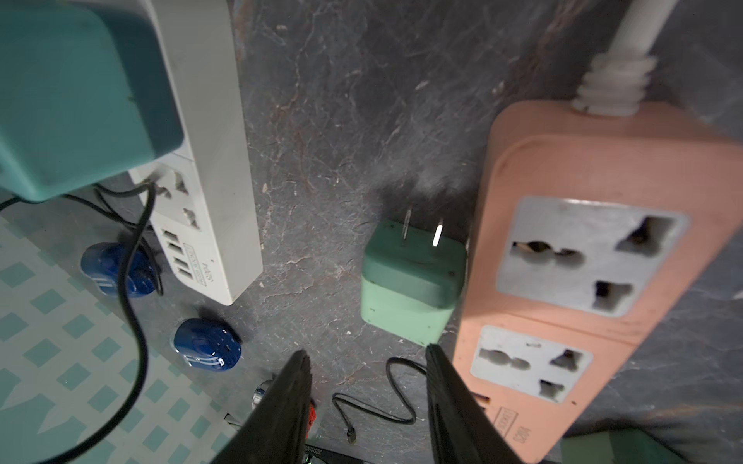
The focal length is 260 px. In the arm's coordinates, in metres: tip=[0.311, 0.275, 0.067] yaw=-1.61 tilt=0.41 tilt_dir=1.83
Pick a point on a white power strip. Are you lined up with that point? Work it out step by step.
White power strip: pixel (205, 224)
Where the gripper would land: (391, 310)
Offset right in the picture ~ -0.097 m
Offset up in the picture ~ 0.023 m
Picture right, in the arm's axes = (cos(yaw), sin(yaw)) = (cos(-1.61), sin(-1.61)) = (-0.039, -0.999)
Picture up, in the arm's axes = (-sin(yaw), cos(yaw)) = (0.999, -0.039)
Move = offset right * picture right + offset up * picture up = -0.097 * (-0.039, -0.999) + 0.023 * (0.999, -0.039) = (0.027, 0.096) m
New position = tip + move = (0.311, 0.275) + (0.027, 0.096) = (0.338, 0.371) m
Distance to move = sqrt(0.027**2 + 0.096**2) = 0.100 m
Lined up (within 0.02 m)? 0.100 >= 0.02, so no
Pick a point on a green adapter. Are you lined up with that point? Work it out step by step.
Green adapter: pixel (411, 273)
Where the gripper would land: (391, 310)
Offset right in the picture ~ 0.007 m
Offset up in the picture ~ 0.023 m
Picture right, in the arm's axes = (cos(yaw), sin(yaw)) = (cos(-1.61), sin(-1.61)) = (-0.039, -0.999)
Picture up, in the arm's axes = (-sin(yaw), cos(yaw)) = (0.999, -0.039)
Move = offset right * picture right + offset up * picture up = 0.007 * (-0.039, -0.999) + 0.023 * (0.999, -0.039) = (0.023, -0.008) m
New position = tip + move = (0.311, 0.275) + (0.023, -0.008) = (0.334, 0.267) m
Distance to move = sqrt(0.023**2 + (-0.008)**2) = 0.024 m
Lined up (within 0.02 m)? 0.024 >= 0.02, so no
